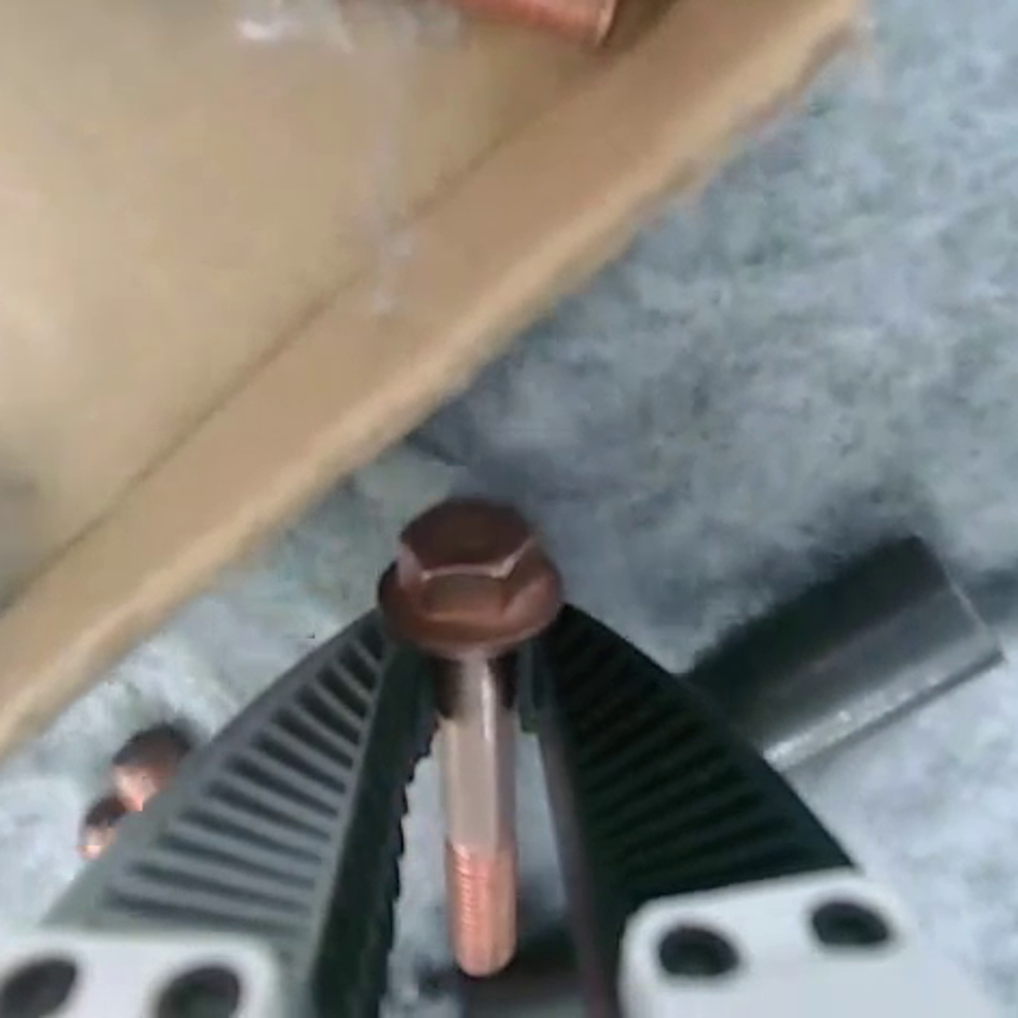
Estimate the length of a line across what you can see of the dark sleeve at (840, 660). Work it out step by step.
Real size ≈ 1.8 cm
Edge pixels: (800, 594), (879, 725)
Apparent size = √((879 − 800)² + (725 − 594)²) = 153 px
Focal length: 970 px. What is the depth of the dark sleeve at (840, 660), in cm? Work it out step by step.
Distance = focal length × real size ÷ apparent size = 970 × 1.8 ÷ 153 = 11.4 cm
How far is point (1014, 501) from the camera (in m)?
0.111
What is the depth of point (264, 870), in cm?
8.4
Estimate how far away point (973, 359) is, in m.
0.103
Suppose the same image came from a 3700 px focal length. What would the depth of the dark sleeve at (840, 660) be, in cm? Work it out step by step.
Distance = focal length × real size ÷ apparent size = 3700 × 1.8 ÷ 153 = 43.5 cm
